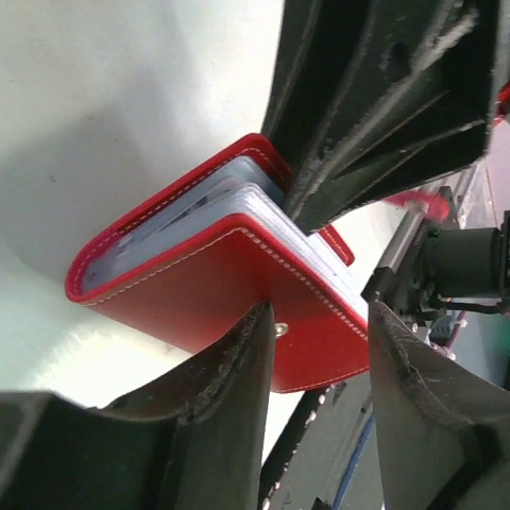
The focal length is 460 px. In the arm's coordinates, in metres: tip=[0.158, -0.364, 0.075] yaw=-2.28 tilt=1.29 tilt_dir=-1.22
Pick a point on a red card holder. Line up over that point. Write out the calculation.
Red card holder: at (182, 296)
Spot straight below the gripper: (315, 311)
Offset right in the picture ≈ -0.029 m
Offset up in the picture ≈ 0.004 m
Picture right, in the arm's axes = (cos(yaw), sin(yaw)) = (cos(-2.28), sin(-2.28)) = (-0.651, -0.759)
Picture up, in the arm's axes = (-sin(yaw), cos(yaw)) = (0.759, -0.651)
Move = offset right × picture right + offset up × picture up = -0.029 × (-0.651, -0.759) + 0.004 × (0.759, -0.651) = (0.022, 0.019) m
Goal = tip + move = (0.158, -0.364) + (0.022, 0.019) = (0.180, -0.345) m
Distance to move = √(0.022² + 0.019²) = 0.029 m
Lined up before moving (within 0.02 m)? 0.029 ≥ 0.02, so no
